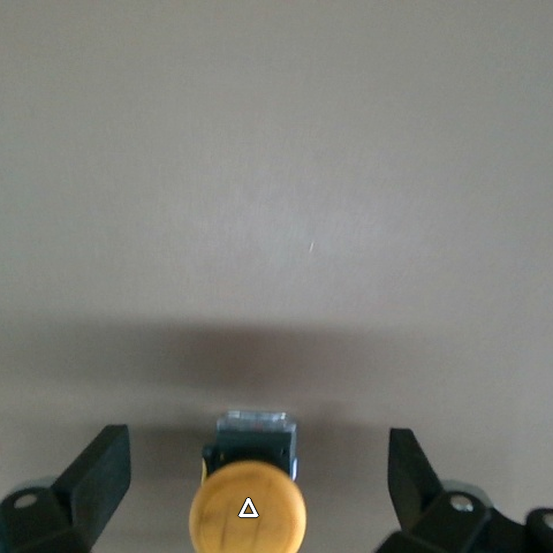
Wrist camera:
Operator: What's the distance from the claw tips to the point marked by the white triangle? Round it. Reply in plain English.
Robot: Distance from the fingertips to the point marked by the white triangle: 1 in.
